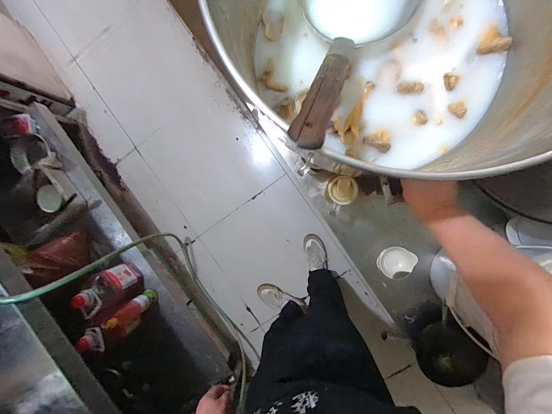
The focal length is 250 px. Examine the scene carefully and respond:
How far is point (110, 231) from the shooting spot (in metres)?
1.079

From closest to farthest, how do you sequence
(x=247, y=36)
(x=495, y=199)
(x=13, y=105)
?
(x=247, y=36) < (x=495, y=199) < (x=13, y=105)

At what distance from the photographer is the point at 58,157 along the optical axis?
1.055m

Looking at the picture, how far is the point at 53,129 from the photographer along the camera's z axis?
3.571 feet

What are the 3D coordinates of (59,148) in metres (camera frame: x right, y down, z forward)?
(-0.947, -0.255, 1.080)

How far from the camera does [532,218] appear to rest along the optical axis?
2.117ft

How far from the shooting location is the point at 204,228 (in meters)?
1.375

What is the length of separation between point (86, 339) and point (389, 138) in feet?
3.694

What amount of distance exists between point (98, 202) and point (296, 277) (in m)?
1.014

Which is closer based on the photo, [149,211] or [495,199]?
[495,199]

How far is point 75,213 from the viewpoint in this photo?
1.046 meters

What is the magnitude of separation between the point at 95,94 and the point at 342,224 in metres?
1.500

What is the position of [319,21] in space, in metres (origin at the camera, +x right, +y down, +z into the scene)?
(0.088, -0.372, 0.498)

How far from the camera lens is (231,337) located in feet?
4.414

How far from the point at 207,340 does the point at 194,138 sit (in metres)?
1.020

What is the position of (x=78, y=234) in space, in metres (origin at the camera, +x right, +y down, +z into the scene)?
(-0.858, 0.120, 1.070)

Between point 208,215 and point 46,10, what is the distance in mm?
1585

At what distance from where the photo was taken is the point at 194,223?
137.3 cm

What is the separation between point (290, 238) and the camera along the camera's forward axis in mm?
1342

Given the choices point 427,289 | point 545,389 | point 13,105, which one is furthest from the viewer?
point 13,105

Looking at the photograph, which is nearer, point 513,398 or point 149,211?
point 513,398

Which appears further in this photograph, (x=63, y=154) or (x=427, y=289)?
(x=63, y=154)

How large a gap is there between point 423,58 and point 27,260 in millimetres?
1420
